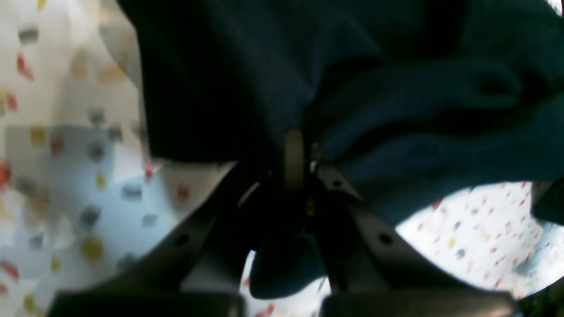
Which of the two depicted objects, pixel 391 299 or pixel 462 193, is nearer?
pixel 391 299

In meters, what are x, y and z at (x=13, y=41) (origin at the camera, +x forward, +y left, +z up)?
(0.105, 0.124, 0.054)

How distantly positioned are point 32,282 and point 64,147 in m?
0.083

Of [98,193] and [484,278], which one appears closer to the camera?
[98,193]

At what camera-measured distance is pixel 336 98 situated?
146mm

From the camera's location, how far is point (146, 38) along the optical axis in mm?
115

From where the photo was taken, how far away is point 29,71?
0.110 m

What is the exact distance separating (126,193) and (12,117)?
6.1cm

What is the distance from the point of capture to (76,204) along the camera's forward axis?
0.427 feet

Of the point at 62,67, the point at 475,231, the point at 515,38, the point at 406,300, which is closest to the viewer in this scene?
the point at 406,300

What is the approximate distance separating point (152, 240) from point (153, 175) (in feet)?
0.140

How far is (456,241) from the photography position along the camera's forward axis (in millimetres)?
263

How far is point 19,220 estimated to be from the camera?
0.405 feet

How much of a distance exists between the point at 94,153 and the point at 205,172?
5.8 centimetres

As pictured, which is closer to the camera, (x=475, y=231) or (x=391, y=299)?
(x=391, y=299)

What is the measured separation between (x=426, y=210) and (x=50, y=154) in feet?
0.931

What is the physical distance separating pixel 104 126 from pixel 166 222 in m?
0.065

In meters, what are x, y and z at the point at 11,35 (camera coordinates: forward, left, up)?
(0.104, 0.124, 0.057)

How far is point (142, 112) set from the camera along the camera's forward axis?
129 millimetres

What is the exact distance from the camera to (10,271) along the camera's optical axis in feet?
0.420

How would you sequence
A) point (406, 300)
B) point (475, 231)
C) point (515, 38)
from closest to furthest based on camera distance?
point (406, 300) < point (515, 38) < point (475, 231)

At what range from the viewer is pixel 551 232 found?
13.26 inches

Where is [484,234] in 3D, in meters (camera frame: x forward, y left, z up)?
(0.278, -0.231, -0.086)
